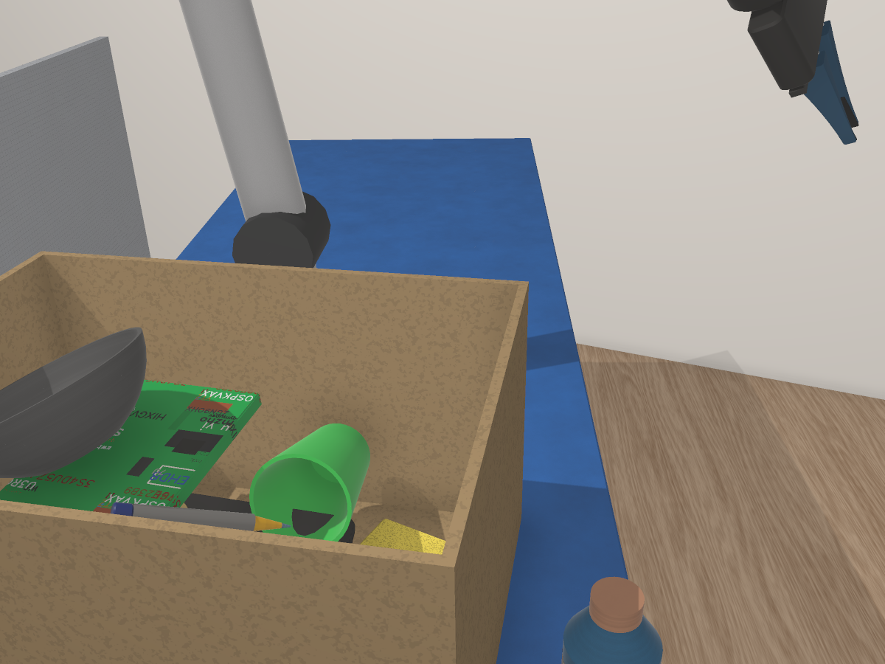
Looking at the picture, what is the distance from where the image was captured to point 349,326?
0.65 meters

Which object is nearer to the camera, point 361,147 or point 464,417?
point 464,417

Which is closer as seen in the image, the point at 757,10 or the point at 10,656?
the point at 10,656

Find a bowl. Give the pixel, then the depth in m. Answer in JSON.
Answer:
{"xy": [72, 407], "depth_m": 0.513}

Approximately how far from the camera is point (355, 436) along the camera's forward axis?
67.0 centimetres

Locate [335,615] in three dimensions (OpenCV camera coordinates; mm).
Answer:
(-48, 129, 381)

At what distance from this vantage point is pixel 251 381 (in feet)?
2.29

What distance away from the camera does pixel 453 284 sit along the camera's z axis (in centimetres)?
62.0

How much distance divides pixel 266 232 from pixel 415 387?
0.23m

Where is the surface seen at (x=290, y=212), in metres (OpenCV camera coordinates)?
(-0.144, -0.113, 0.792)

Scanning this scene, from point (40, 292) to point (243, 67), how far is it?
255 mm

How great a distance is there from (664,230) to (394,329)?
2179 mm

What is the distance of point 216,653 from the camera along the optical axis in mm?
409

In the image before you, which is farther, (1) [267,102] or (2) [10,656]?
(1) [267,102]

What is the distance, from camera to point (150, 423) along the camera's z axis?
62.1 cm

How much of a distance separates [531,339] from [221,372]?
42.2cm

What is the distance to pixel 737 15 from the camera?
2322mm

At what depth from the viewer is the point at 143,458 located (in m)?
0.59
